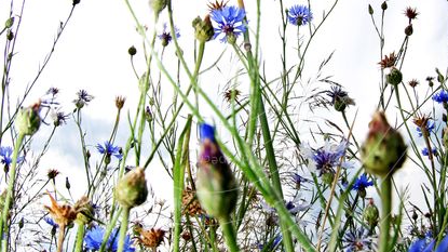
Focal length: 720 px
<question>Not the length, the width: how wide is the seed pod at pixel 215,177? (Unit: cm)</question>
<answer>0.9cm</answer>
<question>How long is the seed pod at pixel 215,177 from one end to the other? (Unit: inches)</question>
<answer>Roughly 0.9in.</answer>
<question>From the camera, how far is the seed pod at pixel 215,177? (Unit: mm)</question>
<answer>That's 159mm.</answer>
